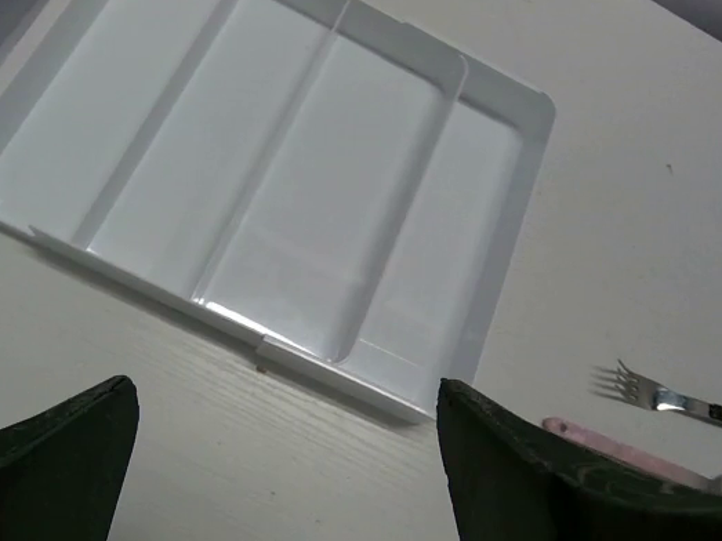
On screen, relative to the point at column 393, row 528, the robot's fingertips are higher.
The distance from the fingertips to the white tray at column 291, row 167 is 27.8 cm.
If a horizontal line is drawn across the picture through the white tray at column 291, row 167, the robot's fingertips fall below it.
